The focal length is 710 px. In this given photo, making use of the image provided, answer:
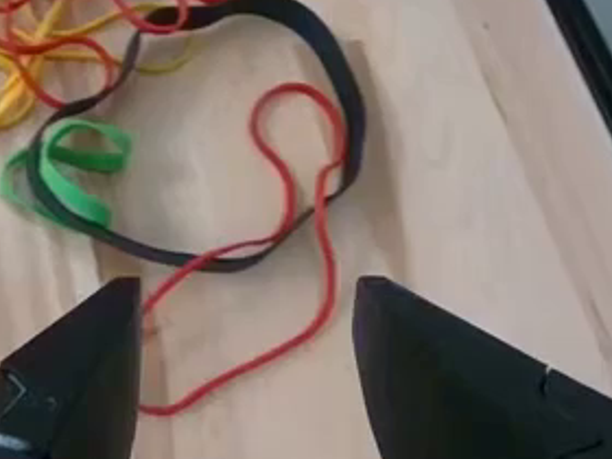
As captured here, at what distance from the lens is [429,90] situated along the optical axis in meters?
0.297

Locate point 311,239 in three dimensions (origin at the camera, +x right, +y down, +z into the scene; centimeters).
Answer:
(0.1, 0.3, 25.4)

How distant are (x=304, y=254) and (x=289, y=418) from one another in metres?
0.056

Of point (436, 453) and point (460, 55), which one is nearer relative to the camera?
point (436, 453)

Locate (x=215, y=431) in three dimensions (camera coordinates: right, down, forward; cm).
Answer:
(-2.9, 6.2, 21.9)

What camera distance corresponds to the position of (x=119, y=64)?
248 millimetres

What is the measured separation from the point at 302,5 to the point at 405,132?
65mm

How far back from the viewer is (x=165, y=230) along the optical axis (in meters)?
0.235

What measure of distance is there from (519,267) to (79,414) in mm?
237

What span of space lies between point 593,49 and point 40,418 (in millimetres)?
329

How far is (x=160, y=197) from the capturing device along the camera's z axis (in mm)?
239

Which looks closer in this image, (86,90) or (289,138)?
(86,90)

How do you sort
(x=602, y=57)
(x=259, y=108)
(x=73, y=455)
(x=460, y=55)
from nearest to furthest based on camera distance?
(x=73, y=455)
(x=259, y=108)
(x=460, y=55)
(x=602, y=57)

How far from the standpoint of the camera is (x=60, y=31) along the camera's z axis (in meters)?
0.244

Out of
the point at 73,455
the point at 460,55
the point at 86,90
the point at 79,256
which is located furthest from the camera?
the point at 460,55

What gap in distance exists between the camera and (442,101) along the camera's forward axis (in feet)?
0.976

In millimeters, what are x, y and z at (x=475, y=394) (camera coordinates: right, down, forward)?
(16, 16, 75)

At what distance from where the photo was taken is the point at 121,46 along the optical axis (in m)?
0.253

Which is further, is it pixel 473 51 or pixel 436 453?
pixel 473 51

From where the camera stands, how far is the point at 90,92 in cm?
24.2

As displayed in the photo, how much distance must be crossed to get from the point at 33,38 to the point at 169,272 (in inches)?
3.79

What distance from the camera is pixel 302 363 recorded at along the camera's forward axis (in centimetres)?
23.7
